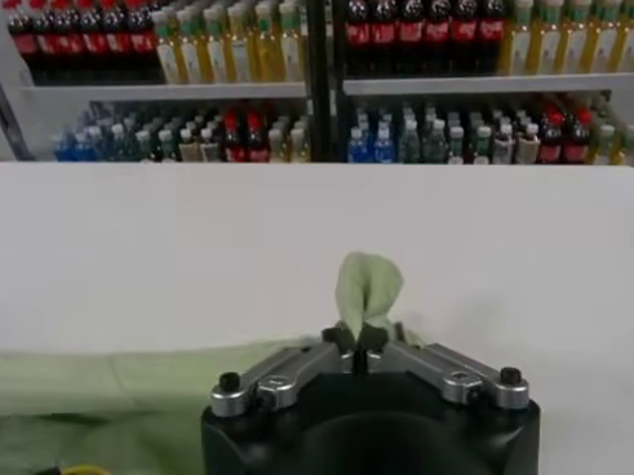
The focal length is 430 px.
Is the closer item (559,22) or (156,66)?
(559,22)

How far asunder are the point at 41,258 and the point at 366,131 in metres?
1.027

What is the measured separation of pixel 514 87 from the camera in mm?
1134

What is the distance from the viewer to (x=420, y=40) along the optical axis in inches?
45.14

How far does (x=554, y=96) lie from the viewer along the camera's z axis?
4.271ft

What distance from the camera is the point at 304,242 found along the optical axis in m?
0.440

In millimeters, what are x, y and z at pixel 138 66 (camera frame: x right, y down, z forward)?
(-523, -504, 1299)

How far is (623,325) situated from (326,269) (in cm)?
25.0

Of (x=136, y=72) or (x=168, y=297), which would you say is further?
(x=136, y=72)

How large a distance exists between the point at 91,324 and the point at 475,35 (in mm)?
1149

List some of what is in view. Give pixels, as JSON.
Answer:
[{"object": "pinched tuft", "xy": [369, 291]}]

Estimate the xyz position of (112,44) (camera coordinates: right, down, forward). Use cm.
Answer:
(-58.0, -55.1, 126.3)

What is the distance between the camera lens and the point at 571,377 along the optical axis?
0.936 ft

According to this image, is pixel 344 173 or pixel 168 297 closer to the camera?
pixel 168 297

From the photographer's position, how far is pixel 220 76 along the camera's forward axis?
49.97 inches

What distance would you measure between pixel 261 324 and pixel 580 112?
4.132ft

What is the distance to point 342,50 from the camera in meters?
1.178

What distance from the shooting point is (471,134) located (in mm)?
1258
